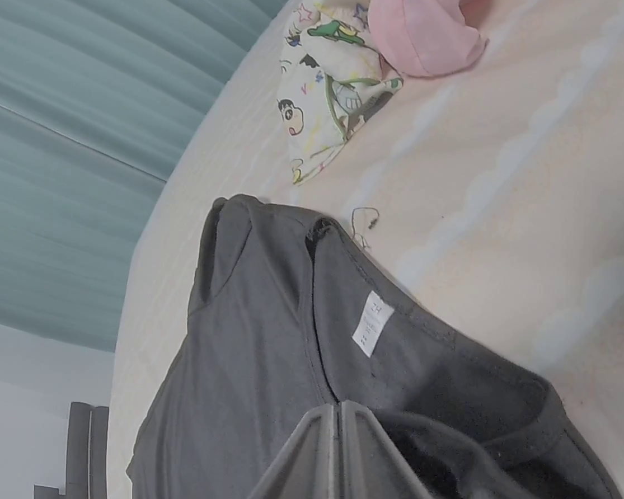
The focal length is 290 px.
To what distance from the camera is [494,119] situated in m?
0.145

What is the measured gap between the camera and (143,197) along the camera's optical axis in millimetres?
1617

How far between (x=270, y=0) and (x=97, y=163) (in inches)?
49.38

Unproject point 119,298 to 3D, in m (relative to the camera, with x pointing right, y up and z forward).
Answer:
(-1.501, -0.369, 2.011)

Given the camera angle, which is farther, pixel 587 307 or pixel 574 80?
pixel 574 80

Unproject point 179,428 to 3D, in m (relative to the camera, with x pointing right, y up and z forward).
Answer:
(-0.162, -0.212, 0.298)

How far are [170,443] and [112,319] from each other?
2.350 m

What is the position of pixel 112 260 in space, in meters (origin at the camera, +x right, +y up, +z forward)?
(-1.387, -0.068, 1.799)

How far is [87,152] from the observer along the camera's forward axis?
1.320m

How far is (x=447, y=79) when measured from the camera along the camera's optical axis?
0.598 ft

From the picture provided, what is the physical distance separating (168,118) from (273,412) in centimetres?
161.8

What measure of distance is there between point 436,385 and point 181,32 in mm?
1662

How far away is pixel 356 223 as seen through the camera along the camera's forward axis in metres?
0.201

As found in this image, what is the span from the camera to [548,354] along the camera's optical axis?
0.091m

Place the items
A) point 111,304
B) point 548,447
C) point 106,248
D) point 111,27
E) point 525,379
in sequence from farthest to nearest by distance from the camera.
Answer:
1. point 111,304
2. point 106,248
3. point 111,27
4. point 525,379
5. point 548,447

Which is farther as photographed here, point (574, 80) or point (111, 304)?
point (111, 304)

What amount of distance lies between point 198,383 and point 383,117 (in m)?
0.326

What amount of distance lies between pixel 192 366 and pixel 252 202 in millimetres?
202

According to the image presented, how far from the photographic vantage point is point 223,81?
4.477 feet

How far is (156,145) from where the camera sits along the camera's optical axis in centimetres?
144.6

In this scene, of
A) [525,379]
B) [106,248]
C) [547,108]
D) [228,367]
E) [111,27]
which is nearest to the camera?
[525,379]

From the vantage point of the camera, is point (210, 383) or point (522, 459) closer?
point (522, 459)

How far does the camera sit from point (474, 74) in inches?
6.52
